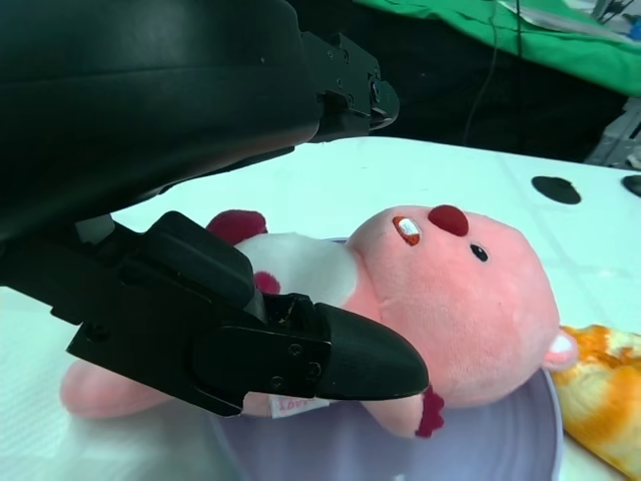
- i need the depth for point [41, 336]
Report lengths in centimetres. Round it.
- Roughly 23 cm from the viewpoint.
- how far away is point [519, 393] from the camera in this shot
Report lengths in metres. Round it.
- 0.22 m, roughly.
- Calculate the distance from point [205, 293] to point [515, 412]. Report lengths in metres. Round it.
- Straight line: 0.20 m.
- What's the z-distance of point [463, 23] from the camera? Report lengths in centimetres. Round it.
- That's 64 cm.
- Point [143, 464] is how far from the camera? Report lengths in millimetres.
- About 188 mm.
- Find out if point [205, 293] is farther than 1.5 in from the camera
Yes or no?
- yes
